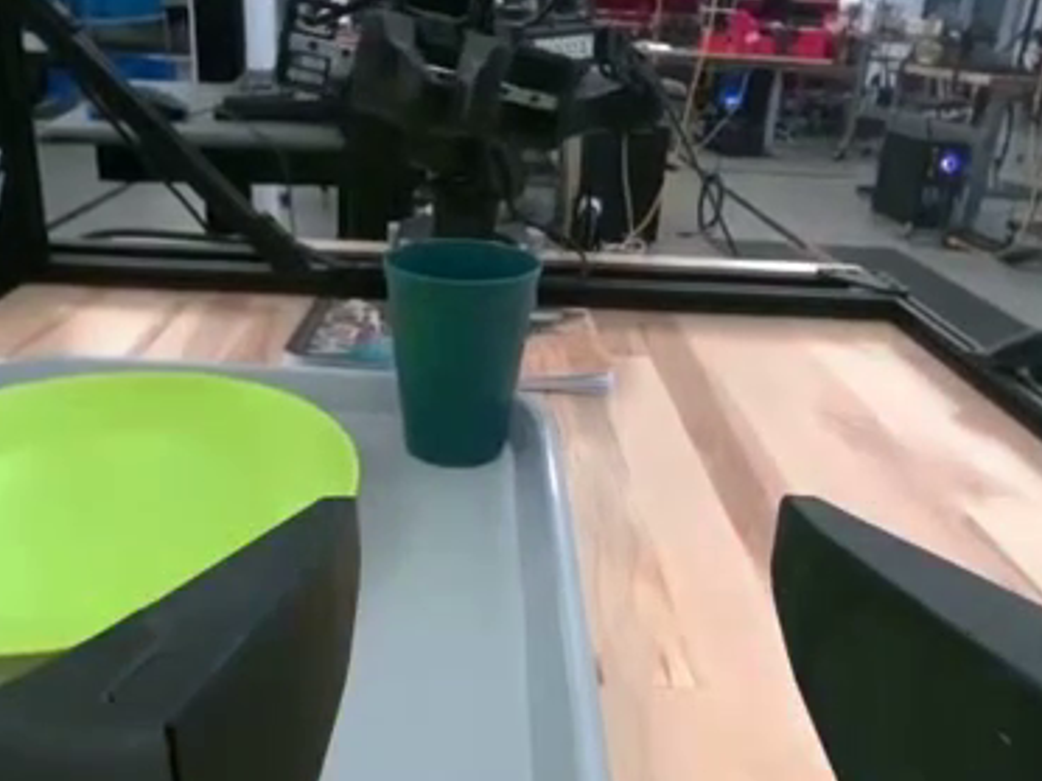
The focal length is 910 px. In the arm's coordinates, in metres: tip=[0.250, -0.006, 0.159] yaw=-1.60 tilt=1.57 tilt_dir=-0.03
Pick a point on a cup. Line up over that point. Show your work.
Cup: at (452, 365)
Spot straight below the gripper: below the image
Gap right in the image: about -0.025 m
Gap up in the image: about 0.333 m
Image right, in the arm's axes = (cos(yaw), sin(yaw)) = (cos(-1.60), sin(-1.60)) = (-0.029, -1.000)
Image up, in the arm's axes = (-sin(yaw), cos(yaw)) = (1.000, -0.029)
Move = gap right * image right + gap up * image up = -0.025 * (-0.029, -1.000) + 0.333 * (1.000, -0.029) = (0.334, 0.015) m
Target = tip + move = (0.250, -0.006) + (0.334, 0.015) = (0.584, 0.009) m
Distance to move = sqrt(0.334^2 + 0.015^2) = 0.334 m
Already lined up (within 0.02 m)? 0.334 >= 0.02, so no
